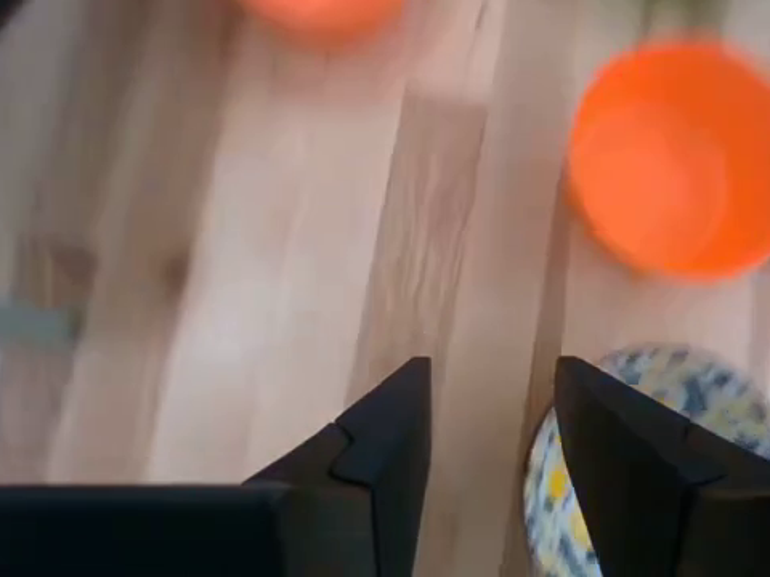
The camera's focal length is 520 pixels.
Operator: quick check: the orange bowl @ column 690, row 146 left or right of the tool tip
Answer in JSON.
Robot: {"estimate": "right"}
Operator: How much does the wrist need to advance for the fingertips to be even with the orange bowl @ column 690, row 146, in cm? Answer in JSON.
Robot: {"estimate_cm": 20}
